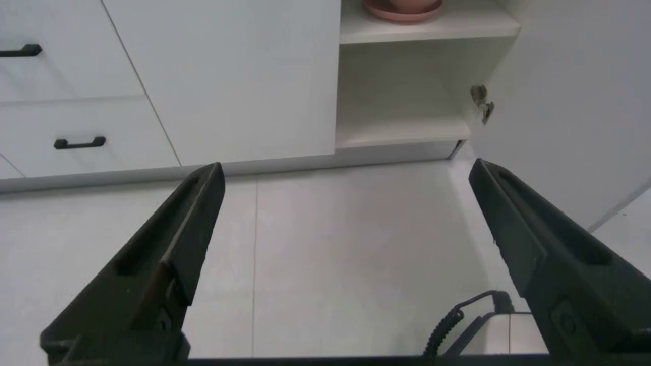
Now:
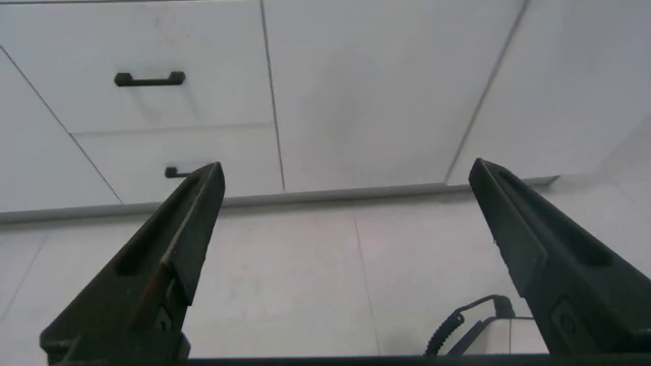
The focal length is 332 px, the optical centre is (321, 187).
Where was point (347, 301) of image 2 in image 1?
[234, 267]
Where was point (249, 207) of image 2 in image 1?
[159, 183]
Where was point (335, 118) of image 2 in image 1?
[201, 89]
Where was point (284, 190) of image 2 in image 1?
[180, 163]
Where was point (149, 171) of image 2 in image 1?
[38, 144]
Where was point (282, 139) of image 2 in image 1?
[157, 111]
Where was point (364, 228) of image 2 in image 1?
[265, 201]
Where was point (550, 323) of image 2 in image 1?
on the gripper
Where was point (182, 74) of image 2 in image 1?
[37, 46]
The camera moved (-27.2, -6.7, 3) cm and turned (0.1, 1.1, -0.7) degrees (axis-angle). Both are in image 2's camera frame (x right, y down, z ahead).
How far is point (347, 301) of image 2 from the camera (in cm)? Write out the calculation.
Match in image 1: (234, 267)
Lens distortion: small
With the camera's turn undone = (234, 267) rotated by (-0.1, -1.1, 0.7) degrees = (226, 267)
Shift in x = 226 - 347 = -121 px
Pixels from centre = 226 - 321 = -95 px
Depth = (focal length * move right - pixels from centre * move ahead) / shift = (332 * (-27.2) - (-95) * 3) / (-121) = (-9030.4 - (-285)) / (-121) = -8745.4 / (-121) = 72.3 cm
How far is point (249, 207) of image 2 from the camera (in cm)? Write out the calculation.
Match in image 1: (159, 183)
Lens distortion: small
With the camera's turn undone = (159, 183) rotated by (-0.1, -1.1, 0.7) degrees = (151, 182)
Shift in x = 151 - 249 = -98 px
Pixels from centre = 151 - 321 = -170 px
Depth = (focal length * move right - pixels from centre * move ahead) / shift = (332 * (-27.2) - (-170) * 3) / (-98) = (-9030.4 - (-510)) / (-98) = -8520.4 / (-98) = 86.9 cm
